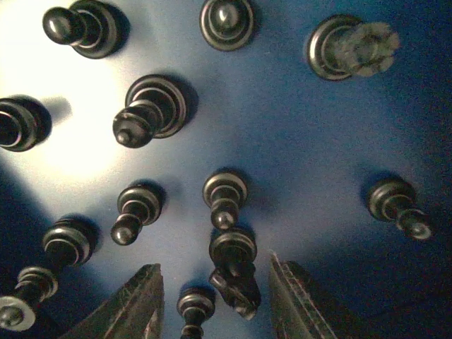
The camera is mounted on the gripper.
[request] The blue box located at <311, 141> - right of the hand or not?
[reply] Yep
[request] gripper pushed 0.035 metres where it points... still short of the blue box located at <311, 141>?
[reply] Nope
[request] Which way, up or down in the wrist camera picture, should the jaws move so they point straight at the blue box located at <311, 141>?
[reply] Up
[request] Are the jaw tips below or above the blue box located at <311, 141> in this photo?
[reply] Below
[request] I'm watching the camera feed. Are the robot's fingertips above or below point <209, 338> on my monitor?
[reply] Above
